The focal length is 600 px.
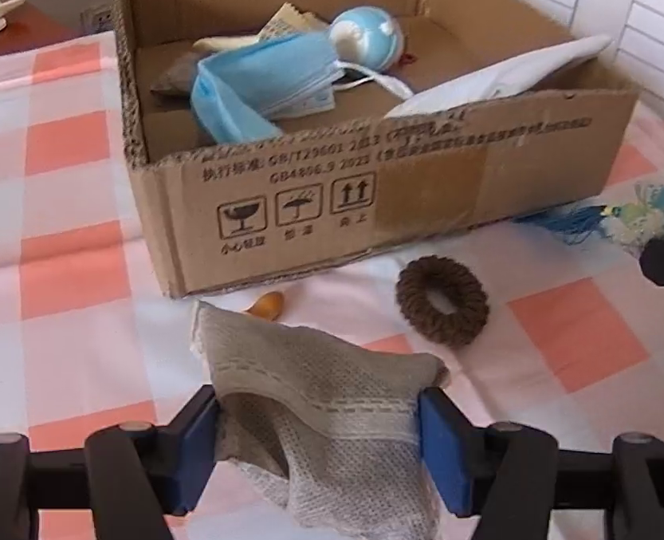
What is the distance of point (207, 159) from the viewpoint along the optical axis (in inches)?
8.30

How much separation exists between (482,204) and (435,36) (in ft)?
0.68

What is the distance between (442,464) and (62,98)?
0.37 metres

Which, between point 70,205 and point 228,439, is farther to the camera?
point 70,205

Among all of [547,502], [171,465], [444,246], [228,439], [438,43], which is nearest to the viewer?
[547,502]

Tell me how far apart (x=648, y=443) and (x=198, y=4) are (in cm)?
41.4

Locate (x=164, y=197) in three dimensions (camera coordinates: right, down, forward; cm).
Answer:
(-6.3, -2.7, 21.6)

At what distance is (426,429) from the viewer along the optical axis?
128 mm

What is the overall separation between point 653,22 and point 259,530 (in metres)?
0.50

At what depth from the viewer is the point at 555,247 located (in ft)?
0.99

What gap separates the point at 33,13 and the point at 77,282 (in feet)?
1.73

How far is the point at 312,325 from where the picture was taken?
26.1cm

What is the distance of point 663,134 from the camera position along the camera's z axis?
0.39 metres

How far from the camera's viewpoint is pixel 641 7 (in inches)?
17.11

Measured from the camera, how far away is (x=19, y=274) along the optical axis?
10.44 inches

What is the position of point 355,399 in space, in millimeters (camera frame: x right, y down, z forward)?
(6, 31, 139)

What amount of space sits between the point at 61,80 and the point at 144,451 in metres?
0.38

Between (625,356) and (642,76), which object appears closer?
(625,356)

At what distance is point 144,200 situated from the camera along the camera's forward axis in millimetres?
215

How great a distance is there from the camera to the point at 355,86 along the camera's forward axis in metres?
0.36

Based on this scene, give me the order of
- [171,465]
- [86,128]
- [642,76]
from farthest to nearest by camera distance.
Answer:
[642,76] > [86,128] > [171,465]

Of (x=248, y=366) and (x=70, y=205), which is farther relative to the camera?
(x=70, y=205)

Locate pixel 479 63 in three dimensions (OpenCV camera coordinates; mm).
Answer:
(108, -150, 405)
